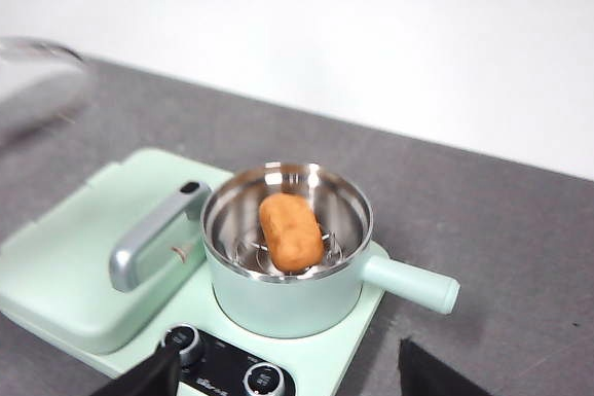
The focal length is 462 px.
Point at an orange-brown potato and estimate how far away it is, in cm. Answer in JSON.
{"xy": [290, 232], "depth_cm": 40.6}
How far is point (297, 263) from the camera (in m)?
0.41
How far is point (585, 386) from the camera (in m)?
0.45
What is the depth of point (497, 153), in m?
0.73
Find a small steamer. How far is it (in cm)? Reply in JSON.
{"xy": [249, 253], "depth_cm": 45.2}
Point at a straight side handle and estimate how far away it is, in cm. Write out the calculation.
Position in the image: (414, 283)
Edge pixels: (363, 268), (456, 299)
Span in the image = √((456 − 363)² + (299 − 268)²) = 98 px
True span ≈ 8.0 cm
Depth = focal length × true span ÷ span in the image = 462 × 8.0 ÷ 98 = 37.7 cm
